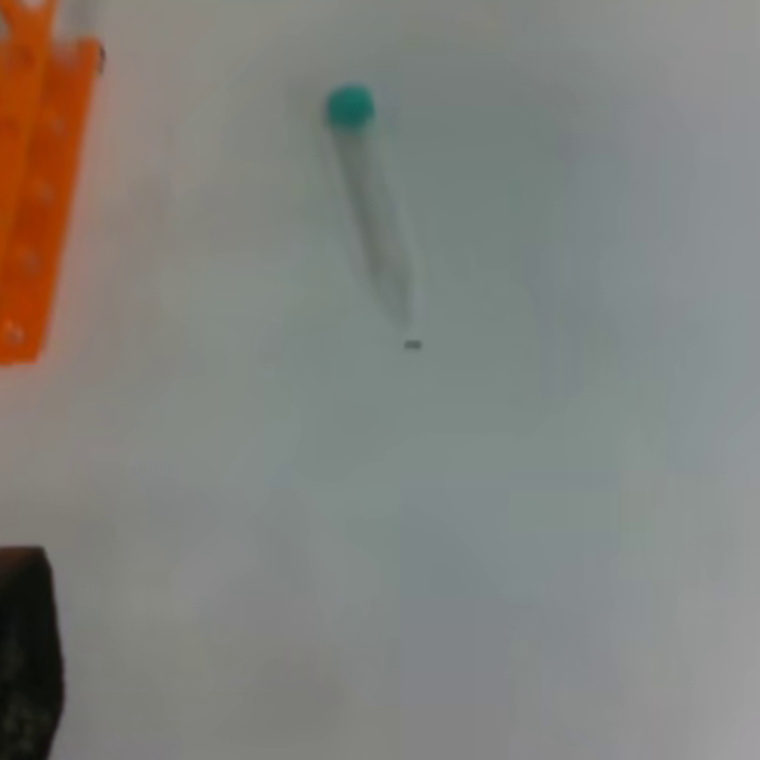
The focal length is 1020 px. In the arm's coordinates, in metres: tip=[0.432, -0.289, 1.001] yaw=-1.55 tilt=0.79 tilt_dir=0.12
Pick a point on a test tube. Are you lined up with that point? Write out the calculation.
Test tube: pixel (375, 217)
Spot straight below the gripper: (487, 735)
Error right in the image ≈ -0.041 m
Error up in the image ≈ 0.220 m
Image right, in the arm's axes = (cos(yaw), sin(yaw)) = (cos(-1.55), sin(-1.55)) = (0.021, -1.000)
Image up, in the arm's axes = (-sin(yaw), cos(yaw)) = (1.000, 0.021)
Move = error right * image right + error up * image up = -0.041 * (0.021, -1.000) + 0.220 * (1.000, 0.021) = (0.219, 0.046) m
New position = tip + move = (0.432, -0.289) + (0.219, 0.046) = (0.651, -0.243) m
Length of the move = sqrt(0.219^2 + 0.046^2) = 0.224 m
Lined up (within 0.02 m)? 0.224 >= 0.02, so no
